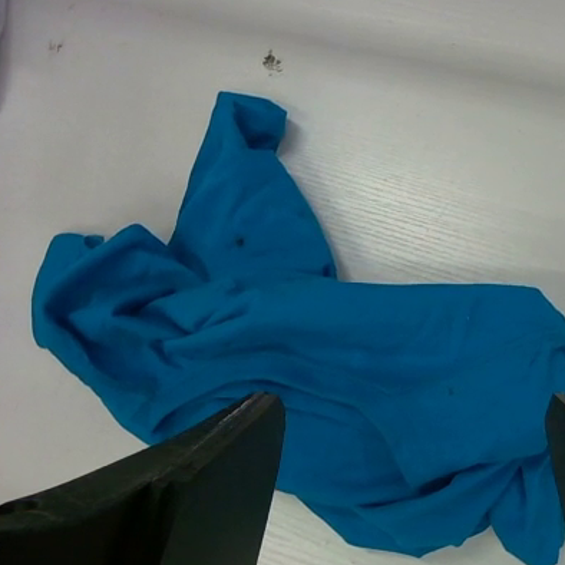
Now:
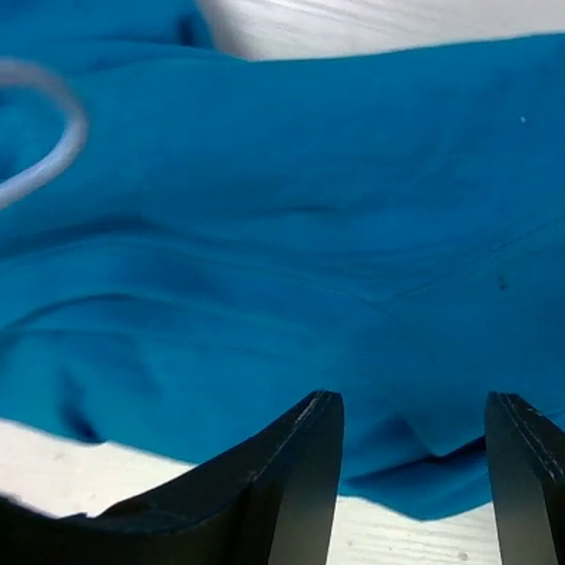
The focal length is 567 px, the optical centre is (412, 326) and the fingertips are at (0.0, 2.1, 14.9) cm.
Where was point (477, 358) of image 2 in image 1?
[436, 427]
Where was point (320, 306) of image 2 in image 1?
[362, 394]
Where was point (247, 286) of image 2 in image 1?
[329, 381]
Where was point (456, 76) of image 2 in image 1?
[438, 297]
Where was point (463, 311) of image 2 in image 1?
[431, 403]
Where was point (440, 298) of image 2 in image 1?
[421, 396]
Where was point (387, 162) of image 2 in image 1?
[403, 330]
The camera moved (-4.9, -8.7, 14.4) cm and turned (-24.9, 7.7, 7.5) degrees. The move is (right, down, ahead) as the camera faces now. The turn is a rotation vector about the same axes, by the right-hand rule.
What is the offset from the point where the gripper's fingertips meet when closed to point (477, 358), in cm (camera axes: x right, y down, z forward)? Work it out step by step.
Match in image 1: (436, 427)
Lens distortion: small
Corrected for the turn = (436, 427) rotated by (24.9, -7.7, -7.5) degrees = (355, 178)
Shift in y = 178 - 358 = -180 px
Pixels from centre = 178 - 326 = -148 px
Depth = (focal length × move down - pixels from centre × move ahead) / shift = (567 × (-8.7) - (-148) × 14.4) / (-180) = (-4932.9 - (-2131.2)) / (-180) = -2801.7 / (-180) = 15.6 cm
Right of the camera = (x - centre x) × depth / focal length = (477 - 412) × 15.6 / 567 = 1.8 cm
Down from the camera = (y - centre y) × depth / focal length = (358 - 326) × 15.6 / 567 = 0.9 cm
Offset = (right, down, depth) - fingertips = (1.8, 0.9, 15.6) - (0.0, 2.1, 14.9) = (1.8, -1.2, 0.7) cm
Would the fingertips close on that exact spot? maybe
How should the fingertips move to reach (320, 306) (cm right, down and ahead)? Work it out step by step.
Match in image 1: (362, 394)
Lens distortion: small
Corrected for the turn = (362, 394) rotated by (24.9, -7.7, -7.5) degrees = (272, 152)
Shift in y = 152 - 306 = -154 px
Pixels from centre = 152 - 326 = -174 px
Depth = (focal length × move down - pixels from centre × move ahead) / shift = (567 × (-8.7) - (-174) × 14.4) / (-154) = (-4932.9 - (-2505.6)) / (-154) = -2427.3 / (-154) = 15.8 cm
Right of the camera = (x - centre x) × depth / focal length = (320 - 412) × 15.8 / 567 = -2.6 cm
Down from the camera = (y - centre y) × depth / focal length = (306 - 326) × 15.8 / 567 = -0.6 cm
Offset = (right, down, depth) - fingertips = (-2.6, -0.6, 15.8) - (0.0, 2.1, 14.9) = (-2.6, -2.7, 0.9) cm
Would the fingertips close on that exact spot? no
